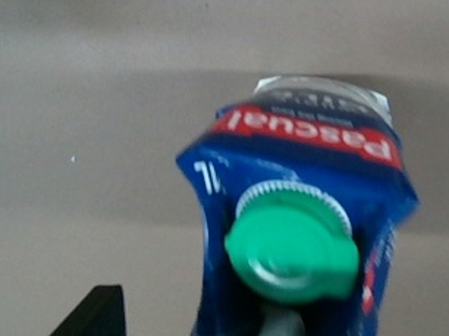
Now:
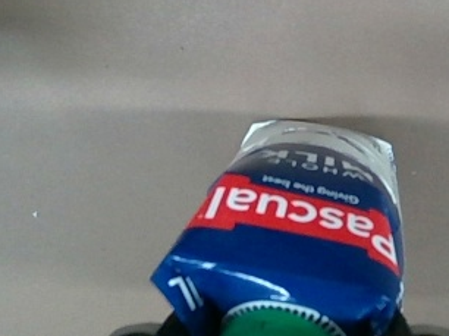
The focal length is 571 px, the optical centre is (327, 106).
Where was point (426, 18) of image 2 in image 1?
out of view
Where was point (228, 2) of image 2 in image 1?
out of view
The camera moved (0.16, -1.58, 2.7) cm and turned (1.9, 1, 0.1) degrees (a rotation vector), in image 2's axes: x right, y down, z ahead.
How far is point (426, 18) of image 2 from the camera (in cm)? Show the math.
In image 1: out of view, so can't triangulate
Estimated depth ≈ 29.8 cm
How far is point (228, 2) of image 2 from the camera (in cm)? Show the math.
In image 1: out of view, so can't triangulate
Estimated depth ≈ 29.5 cm
